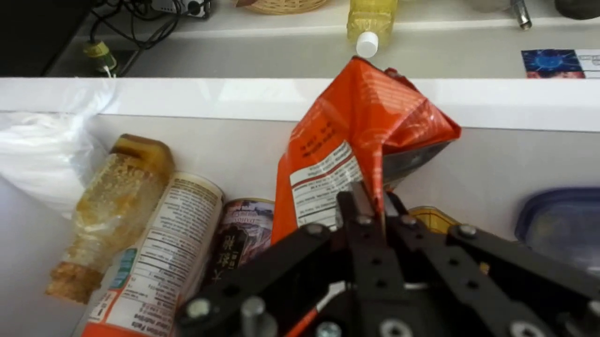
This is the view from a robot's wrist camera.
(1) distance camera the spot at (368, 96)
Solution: Approximately 0.162 m.
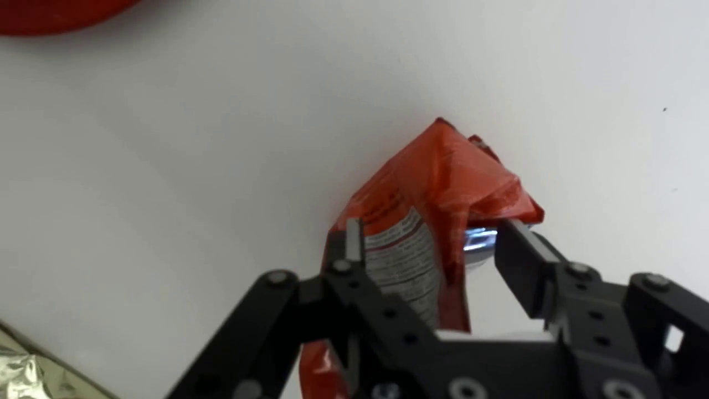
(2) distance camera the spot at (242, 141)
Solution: Approximately 0.218 m.
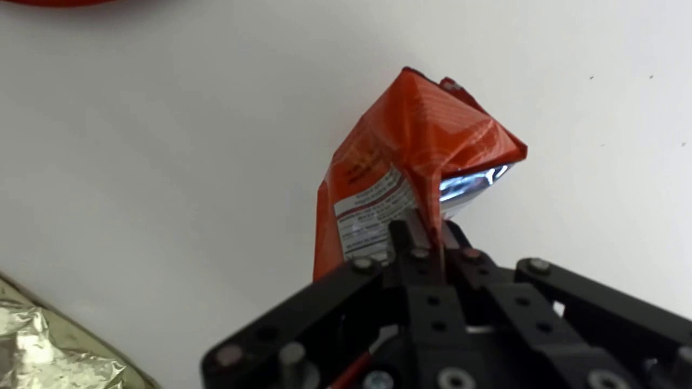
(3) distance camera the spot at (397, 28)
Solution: Approximately 0.217 m.
